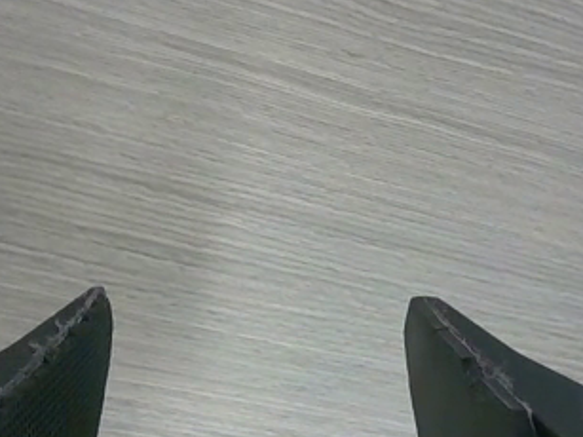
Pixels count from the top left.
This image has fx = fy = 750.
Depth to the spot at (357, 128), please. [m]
Estimated at 0.359 meters.
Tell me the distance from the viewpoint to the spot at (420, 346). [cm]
It's 13.7 centimeters away.
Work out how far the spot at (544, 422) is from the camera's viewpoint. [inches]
Roughly 3.3 inches from the viewpoint.
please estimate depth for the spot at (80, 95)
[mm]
Around 332 millimeters.
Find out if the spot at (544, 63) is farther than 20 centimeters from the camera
yes
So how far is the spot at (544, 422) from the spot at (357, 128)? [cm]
Roughly 28.3 centimeters in a straight line.
